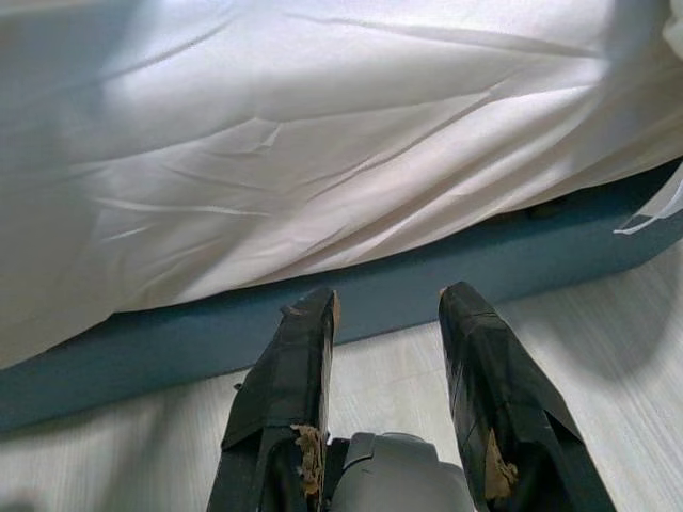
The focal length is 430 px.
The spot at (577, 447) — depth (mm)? 62 millimetres, roughly.
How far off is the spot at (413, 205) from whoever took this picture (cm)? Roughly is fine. Around 30 centimetres.
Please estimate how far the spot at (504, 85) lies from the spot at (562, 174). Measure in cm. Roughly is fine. Best guess: 11 centimetres.
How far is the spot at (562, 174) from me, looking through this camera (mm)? Depth: 310 millimetres.
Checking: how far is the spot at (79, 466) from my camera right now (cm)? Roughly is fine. Looks like 51 centimetres.
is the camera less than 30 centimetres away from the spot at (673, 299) No.
